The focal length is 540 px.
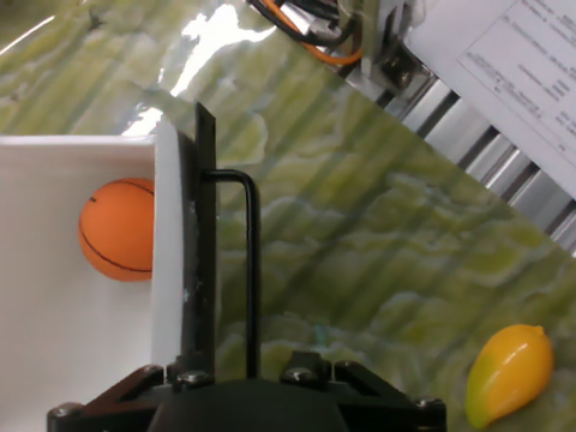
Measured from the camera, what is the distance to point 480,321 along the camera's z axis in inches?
16.42

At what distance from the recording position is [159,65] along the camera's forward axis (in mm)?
454

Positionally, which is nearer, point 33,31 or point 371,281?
point 371,281

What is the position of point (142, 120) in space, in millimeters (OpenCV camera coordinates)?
(-124, -81, 453)

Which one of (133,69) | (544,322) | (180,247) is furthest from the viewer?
(133,69)

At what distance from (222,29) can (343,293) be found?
23.8 centimetres

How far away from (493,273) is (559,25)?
19.2 cm

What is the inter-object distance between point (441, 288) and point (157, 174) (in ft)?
0.844

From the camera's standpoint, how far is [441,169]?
42.5cm

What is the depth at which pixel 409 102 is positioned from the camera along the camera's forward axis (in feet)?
1.411

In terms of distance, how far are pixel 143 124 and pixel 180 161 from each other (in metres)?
0.218

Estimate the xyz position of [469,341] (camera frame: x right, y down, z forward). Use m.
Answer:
(0.136, 0.094, 0.417)

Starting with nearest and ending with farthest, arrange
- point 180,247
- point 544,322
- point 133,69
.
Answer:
point 180,247 → point 544,322 → point 133,69

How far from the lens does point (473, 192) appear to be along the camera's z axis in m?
0.422

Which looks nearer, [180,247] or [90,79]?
[180,247]

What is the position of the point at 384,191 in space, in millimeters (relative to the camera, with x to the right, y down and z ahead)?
(75, -19, 429)

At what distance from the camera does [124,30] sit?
0.459 m

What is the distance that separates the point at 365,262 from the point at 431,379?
0.328 feet

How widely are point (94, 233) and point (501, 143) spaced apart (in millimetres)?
304

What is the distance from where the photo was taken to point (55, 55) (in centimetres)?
46.4

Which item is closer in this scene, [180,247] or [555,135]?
[180,247]

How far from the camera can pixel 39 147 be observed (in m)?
0.271

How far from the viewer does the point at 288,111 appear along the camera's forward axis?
440 millimetres
